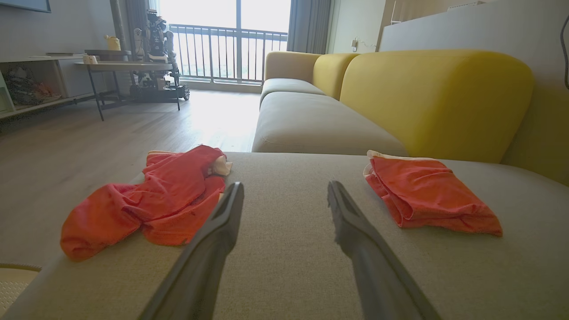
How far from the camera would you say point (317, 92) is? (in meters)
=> I'd say 1.911 m.
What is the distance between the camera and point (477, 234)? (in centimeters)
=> 31.7 cm.
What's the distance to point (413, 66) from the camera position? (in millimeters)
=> 884 mm or so.
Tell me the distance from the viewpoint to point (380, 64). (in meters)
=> I'd say 1.159 m.
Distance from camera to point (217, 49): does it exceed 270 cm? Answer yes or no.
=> yes
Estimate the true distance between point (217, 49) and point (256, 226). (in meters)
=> 4.201 m
